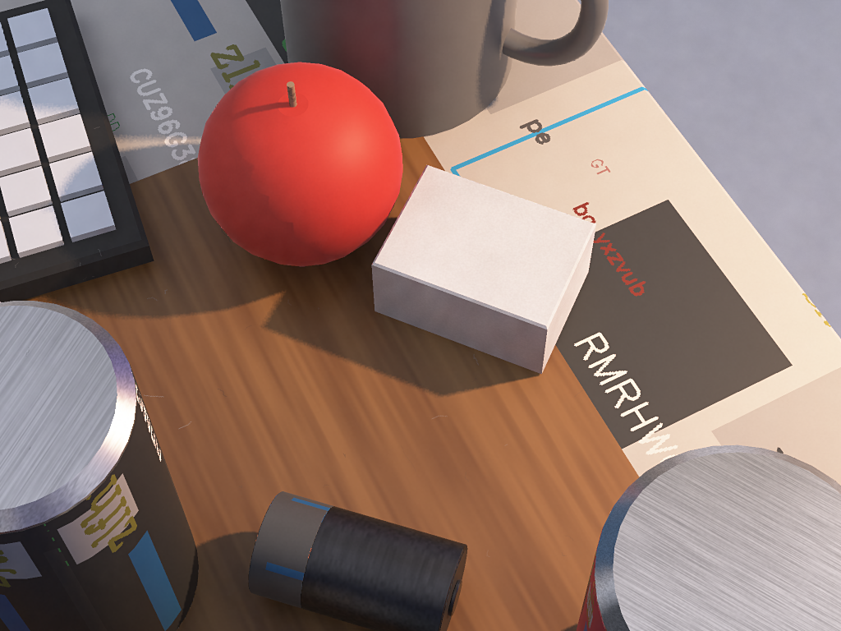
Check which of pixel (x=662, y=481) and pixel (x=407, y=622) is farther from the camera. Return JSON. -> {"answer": "pixel (x=407, y=622)"}
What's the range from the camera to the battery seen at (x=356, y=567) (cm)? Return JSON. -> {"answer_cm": 43.5}
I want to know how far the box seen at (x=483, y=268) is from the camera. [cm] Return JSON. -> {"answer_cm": 49.0}
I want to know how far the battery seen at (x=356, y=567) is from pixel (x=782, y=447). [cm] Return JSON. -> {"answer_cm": 15.5}
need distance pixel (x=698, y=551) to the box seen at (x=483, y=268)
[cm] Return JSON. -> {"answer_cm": 16.2}
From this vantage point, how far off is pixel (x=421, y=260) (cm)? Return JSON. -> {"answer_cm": 49.2}
